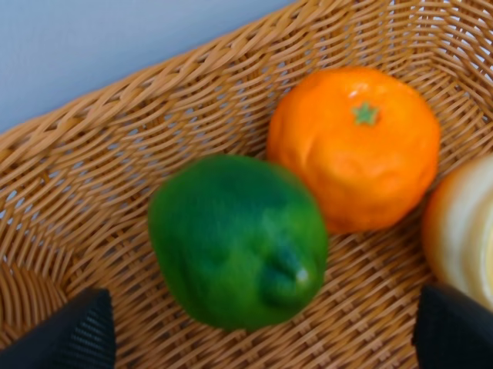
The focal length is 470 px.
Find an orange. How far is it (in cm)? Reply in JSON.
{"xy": [354, 147], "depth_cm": 17.1}
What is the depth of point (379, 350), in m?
0.205
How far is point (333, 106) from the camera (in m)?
0.178
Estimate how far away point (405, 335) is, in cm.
20.9
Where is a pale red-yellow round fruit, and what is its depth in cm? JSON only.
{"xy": [462, 223], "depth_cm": 17.1}
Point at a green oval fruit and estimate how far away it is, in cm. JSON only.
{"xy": [239, 242], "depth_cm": 13.8}
